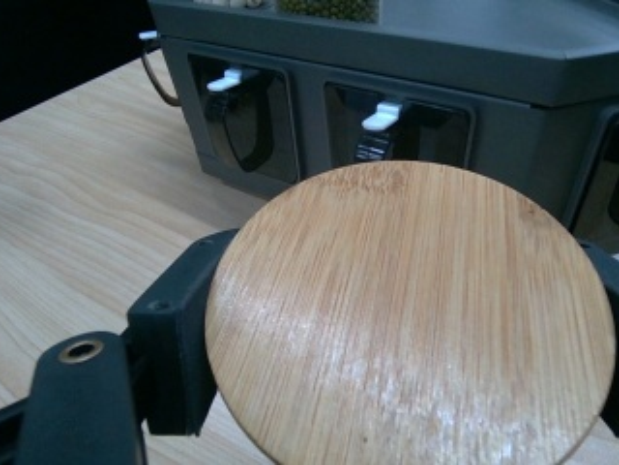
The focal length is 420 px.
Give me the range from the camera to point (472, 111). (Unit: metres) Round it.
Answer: around 0.18m
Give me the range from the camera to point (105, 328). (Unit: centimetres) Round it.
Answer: around 28cm
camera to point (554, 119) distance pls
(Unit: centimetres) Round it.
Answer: around 17cm
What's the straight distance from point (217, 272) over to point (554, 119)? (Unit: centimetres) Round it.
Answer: around 16cm
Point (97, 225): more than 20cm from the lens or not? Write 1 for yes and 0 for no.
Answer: 1
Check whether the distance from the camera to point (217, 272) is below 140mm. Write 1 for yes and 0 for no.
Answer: 1
